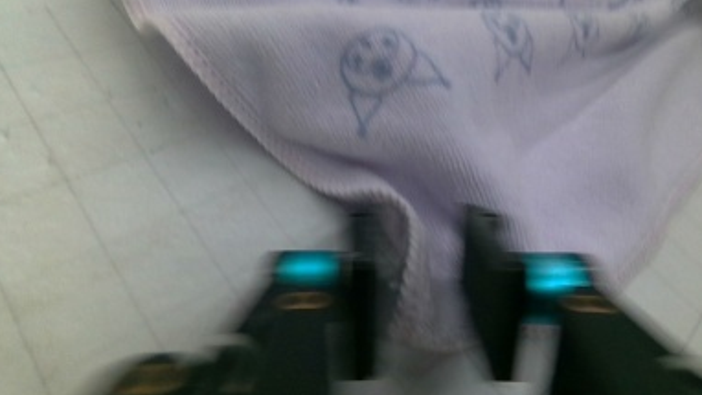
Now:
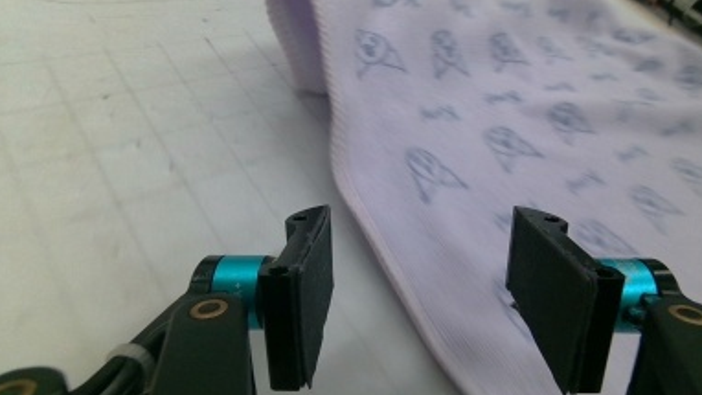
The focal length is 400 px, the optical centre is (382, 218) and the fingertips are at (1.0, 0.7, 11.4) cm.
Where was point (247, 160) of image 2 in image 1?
[152, 147]
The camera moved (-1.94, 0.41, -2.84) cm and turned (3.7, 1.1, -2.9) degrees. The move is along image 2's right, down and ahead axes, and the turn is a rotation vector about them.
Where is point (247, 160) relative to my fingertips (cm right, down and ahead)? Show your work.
Match in image 1: (152, 147)
Lens distortion: small
Corrected for the turn = (152, 147) rotated by (-3.7, -1.1, 2.9) degrees = (147, 161)
Disparity in x = 147 - 247 = -100 px
Pixels from centre = 147 - 382 = -235 px
Depth = (focal length × move right - pixels from centre × move ahead) / disparity = (400 × (-1.94) - (-235) × (-2.84)) / (-100) = (-776 - 667.4) / (-100) = -1443.4 / (-100) = 14.4 cm
Right of the camera = (x - centre x) × depth / focal length = (247 - 382) × 14.4 / 400 = -4.9 cm
Down from the camera = (y - centre y) × depth / focal length = (160 - 218) × 14.4 / 400 = -2.1 cm
From the fingertips = (right, down, depth) - fingertips = (-4.9, -2.1, 14.4) - (1.0, 0.7, 11.4) = (-5.9, -2.8, 3.0) cm
Between the fingers? no
